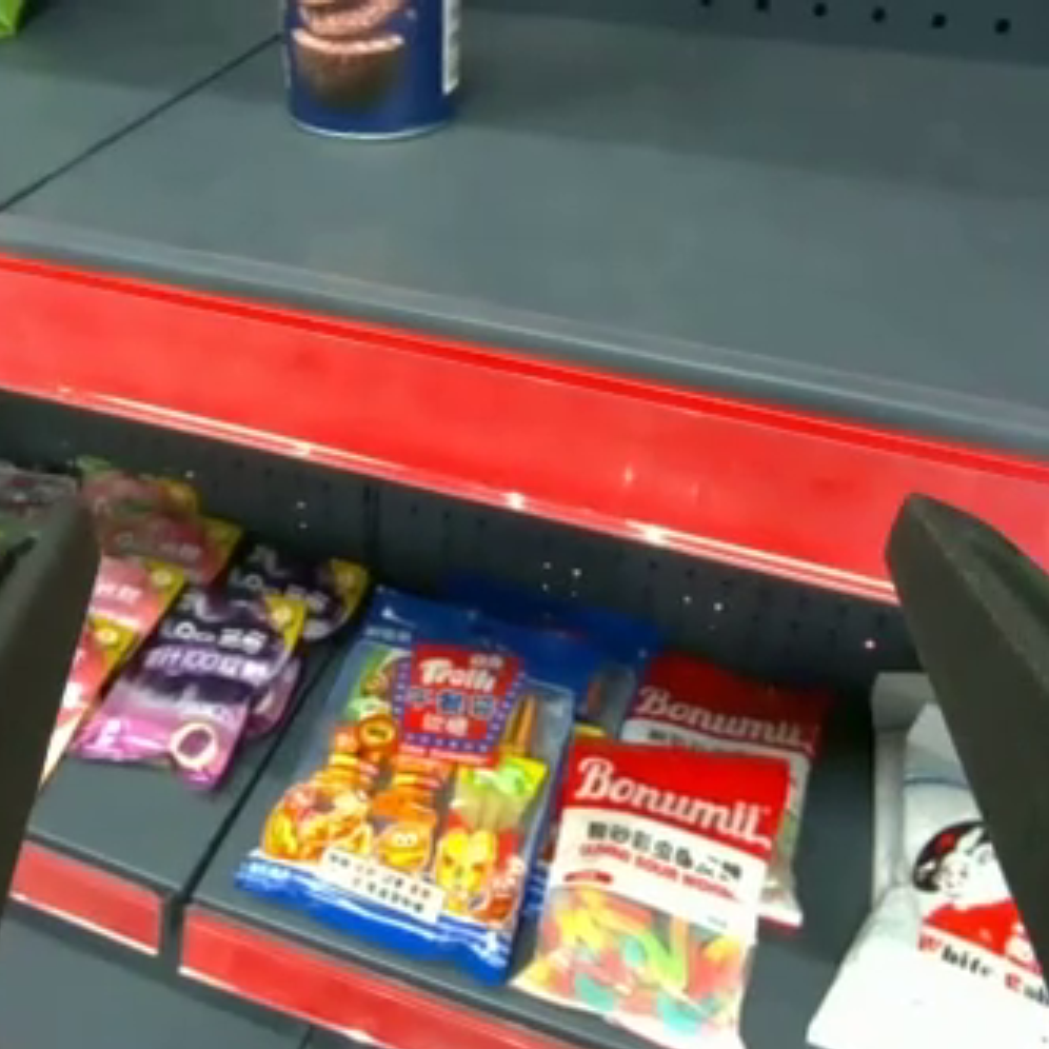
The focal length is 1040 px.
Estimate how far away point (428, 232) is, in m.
0.309
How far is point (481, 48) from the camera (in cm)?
45.2
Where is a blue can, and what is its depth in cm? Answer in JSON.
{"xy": [371, 48], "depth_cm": 34.6}
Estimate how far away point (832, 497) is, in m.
0.247
